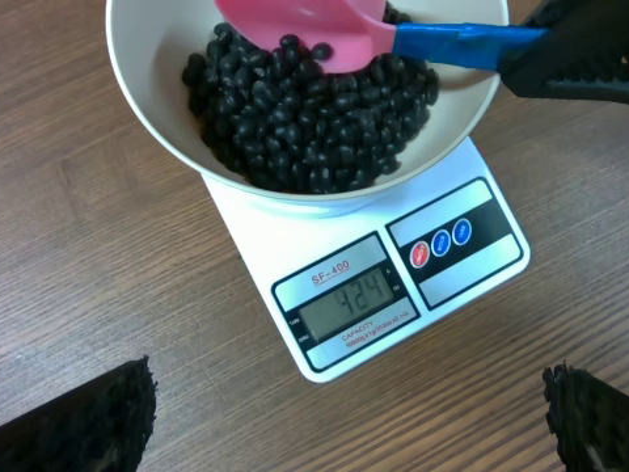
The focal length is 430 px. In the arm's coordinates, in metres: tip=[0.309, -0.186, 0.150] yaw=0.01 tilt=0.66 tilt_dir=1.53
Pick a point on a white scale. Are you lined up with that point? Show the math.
White scale: at (364, 273)
Going straight down, the gripper lands at: (348, 351)
Error right in the picture ≈ 0.008 m
Error up in the picture ≈ 0.043 m
Picture right, in the arm's axes = (cos(yaw), sin(yaw)) = (cos(0.01), sin(0.01)) = (1.000, 0.010)
Picture up, in the arm's axes = (-sin(yaw), cos(yaw)) = (-0.010, 1.000)
Move = error right × picture right + error up × picture up = 0.008 × (1.000, 0.010) + 0.043 × (-0.010, 1.000) = (0.008, 0.043) m
Goal = tip + move = (0.309, -0.186) + (0.008, 0.043) = (0.317, -0.143) m
Distance to move = √(0.008² + 0.043²) = 0.044 m
Lined up (within 0.02 m)? 0.044 ≥ 0.02, so no
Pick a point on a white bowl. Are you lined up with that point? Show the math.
White bowl: at (157, 28)
Going straight down, the gripper lands at: (348, 351)
Error right in the picture ≈ -0.094 m
Error up in the picture ≈ 0.152 m
Picture right, in the arm's axes = (cos(yaw), sin(yaw)) = (cos(0.01), sin(0.01)) = (1.000, 0.010)
Picture up, in the arm's axes = (-sin(yaw), cos(yaw)) = (-0.010, 1.000)
Move = error right × picture right + error up × picture up = -0.094 × (1.000, 0.010) + 0.152 × (-0.010, 1.000) = (-0.096, 0.151) m
Goal = tip + move = (0.309, -0.186) + (-0.096, 0.151) = (0.213, -0.035) m
Distance to move = √((-0.096)² + 0.151²) = 0.179 m
Lined up (within 0.02 m)? 0.179 ≥ 0.02, so no
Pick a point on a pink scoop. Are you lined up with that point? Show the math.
Pink scoop: at (336, 21)
Going straight down, the gripper lands at: (348, 351)
Error right in the picture ≈ -0.009 m
Error up in the picture ≈ 0.135 m
Picture right, in the arm's axes = (cos(yaw), sin(yaw)) = (cos(0.01), sin(0.01)) = (1.000, 0.010)
Picture up, in the arm's axes = (-sin(yaw), cos(yaw)) = (-0.010, 1.000)
Move = error right × picture right + error up × picture up = -0.009 × (1.000, 0.010) + 0.135 × (-0.010, 1.000) = (-0.010, 0.135) m
Goal = tip + move = (0.309, -0.186) + (-0.010, 0.135) = (0.299, -0.051) m
Distance to move = √((-0.010)² + 0.135²) = 0.135 m
Lined up (within 0.02 m)? 0.135 ≥ 0.02, so no
